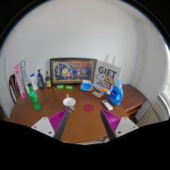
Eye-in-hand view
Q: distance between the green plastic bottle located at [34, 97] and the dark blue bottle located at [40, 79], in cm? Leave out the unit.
35.4

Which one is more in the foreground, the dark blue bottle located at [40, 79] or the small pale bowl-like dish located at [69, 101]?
small pale bowl-like dish

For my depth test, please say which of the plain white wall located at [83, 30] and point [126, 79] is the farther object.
point [126, 79]

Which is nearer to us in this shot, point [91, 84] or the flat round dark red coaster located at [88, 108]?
flat round dark red coaster located at [88, 108]

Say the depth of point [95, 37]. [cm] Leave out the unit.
72.6

